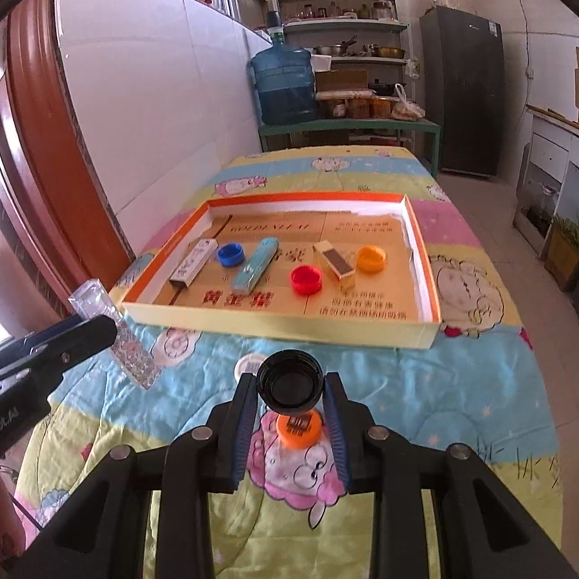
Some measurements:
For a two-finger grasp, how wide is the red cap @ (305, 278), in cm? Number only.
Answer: 3.1
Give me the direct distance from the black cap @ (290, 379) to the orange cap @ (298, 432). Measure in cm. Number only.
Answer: 6.2
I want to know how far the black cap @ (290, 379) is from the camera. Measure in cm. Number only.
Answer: 12.4
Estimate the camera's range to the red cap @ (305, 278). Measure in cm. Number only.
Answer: 27.2
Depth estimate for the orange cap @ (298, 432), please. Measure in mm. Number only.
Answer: 164
